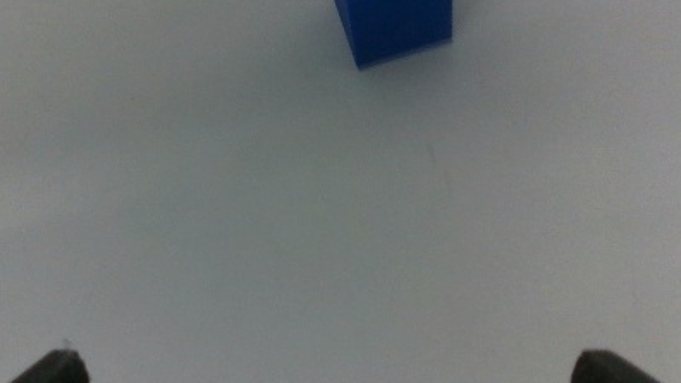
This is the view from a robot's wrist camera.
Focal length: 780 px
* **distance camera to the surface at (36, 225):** 15.3 inches
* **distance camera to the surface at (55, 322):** 14.2 inches
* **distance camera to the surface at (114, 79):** 16.9 inches
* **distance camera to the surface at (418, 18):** 15.1 inches
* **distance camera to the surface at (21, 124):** 16.6 inches
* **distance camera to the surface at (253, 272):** 14.3 inches
